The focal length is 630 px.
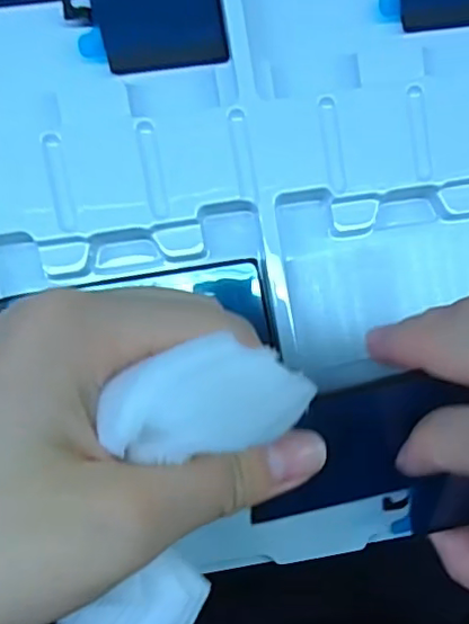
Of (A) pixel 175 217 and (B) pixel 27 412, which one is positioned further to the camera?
(A) pixel 175 217

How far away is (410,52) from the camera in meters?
0.23

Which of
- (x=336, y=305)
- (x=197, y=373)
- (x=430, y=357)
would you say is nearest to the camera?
(x=197, y=373)

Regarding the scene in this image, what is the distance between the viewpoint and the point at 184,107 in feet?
0.76

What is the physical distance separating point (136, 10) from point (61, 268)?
0.09 meters

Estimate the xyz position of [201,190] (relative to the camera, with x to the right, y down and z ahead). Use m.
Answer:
(-0.010, -0.037, 0.226)

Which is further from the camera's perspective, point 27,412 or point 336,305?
point 336,305

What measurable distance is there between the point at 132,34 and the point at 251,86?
0.137ft

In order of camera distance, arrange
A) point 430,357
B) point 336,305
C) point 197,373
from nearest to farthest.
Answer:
1. point 197,373
2. point 430,357
3. point 336,305

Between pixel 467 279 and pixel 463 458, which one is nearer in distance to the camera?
pixel 463 458

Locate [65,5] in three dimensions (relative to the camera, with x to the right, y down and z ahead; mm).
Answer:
(-52, -93, 235)

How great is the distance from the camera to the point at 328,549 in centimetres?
22.0

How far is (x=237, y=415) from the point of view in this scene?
0.13m

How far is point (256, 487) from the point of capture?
6.20 inches

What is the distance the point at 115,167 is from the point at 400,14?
0.364 ft

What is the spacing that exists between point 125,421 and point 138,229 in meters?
0.11

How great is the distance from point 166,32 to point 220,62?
19 mm

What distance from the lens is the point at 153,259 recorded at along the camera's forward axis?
236mm

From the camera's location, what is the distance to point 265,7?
237mm

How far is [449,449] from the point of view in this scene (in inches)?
5.83

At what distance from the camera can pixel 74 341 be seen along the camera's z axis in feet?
0.47

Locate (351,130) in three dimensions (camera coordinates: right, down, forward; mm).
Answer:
(41, -58, 228)

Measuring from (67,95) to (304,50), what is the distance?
80mm
